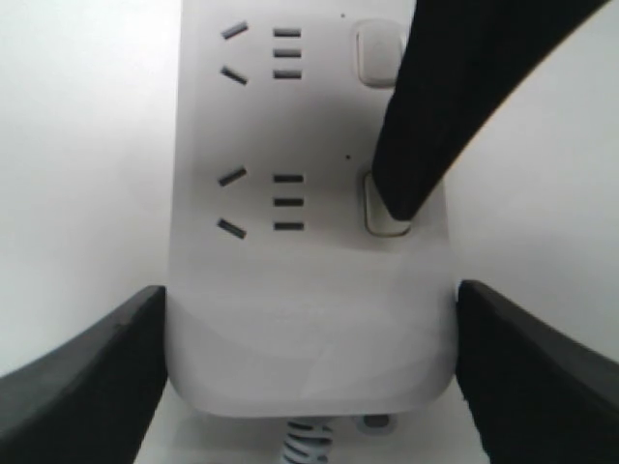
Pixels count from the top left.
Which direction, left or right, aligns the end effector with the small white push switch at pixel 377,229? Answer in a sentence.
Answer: I'm going with right.
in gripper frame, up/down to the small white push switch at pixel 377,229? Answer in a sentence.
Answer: Go 1.2 inches up.
